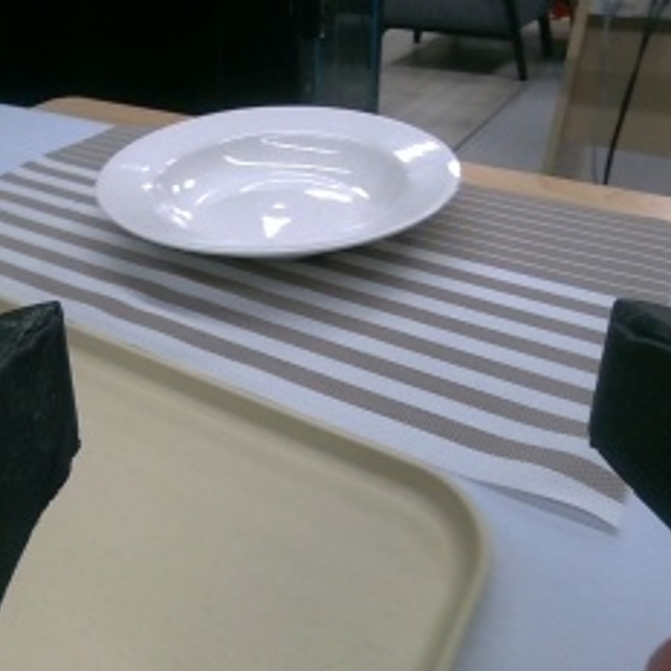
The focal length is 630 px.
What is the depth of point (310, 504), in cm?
21.8
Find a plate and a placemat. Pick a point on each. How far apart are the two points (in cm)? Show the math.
Plate: pixel (279, 180), depth: about 42.7 cm
Placemat: pixel (417, 339), depth: about 29.6 cm
Difference across the image: about 12.8 cm
Depth difference = 42.7 - 29.6 = 13.1 cm
Straight-line distance = sqrt(difference across the image^2 + depth difference^2) = sqrt(12.8^2 + 13.1^2) = 18.3 cm
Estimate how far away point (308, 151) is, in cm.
43.4
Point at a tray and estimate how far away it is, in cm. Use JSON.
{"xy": [255, 559], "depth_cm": 20.2}
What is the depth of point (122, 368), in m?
0.277
